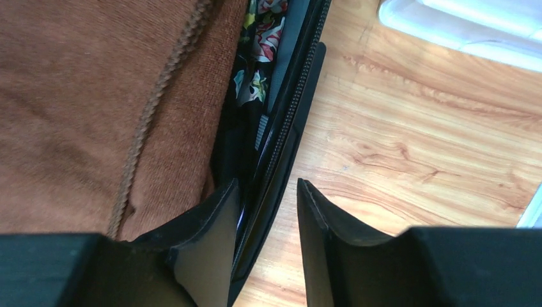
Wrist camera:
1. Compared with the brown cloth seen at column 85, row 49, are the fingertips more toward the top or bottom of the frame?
Bottom
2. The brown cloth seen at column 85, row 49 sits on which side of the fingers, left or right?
Left
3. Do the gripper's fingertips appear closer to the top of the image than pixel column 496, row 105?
No
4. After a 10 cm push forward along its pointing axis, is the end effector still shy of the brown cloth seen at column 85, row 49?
No
